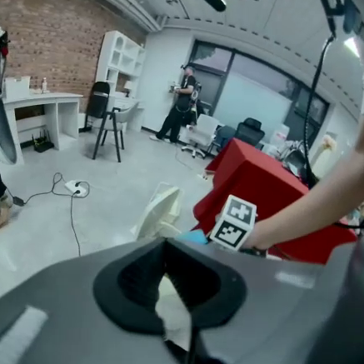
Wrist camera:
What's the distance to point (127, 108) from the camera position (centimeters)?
197.0 centimeters, roughly.
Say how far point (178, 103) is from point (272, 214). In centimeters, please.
About 255.9 centimeters.
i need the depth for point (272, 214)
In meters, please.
Looks like 0.403 meters.
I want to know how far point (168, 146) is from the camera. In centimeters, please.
Maybe 260.0 centimeters.
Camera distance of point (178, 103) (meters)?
Depth: 2.291 meters.
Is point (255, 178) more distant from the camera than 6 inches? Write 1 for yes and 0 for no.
1
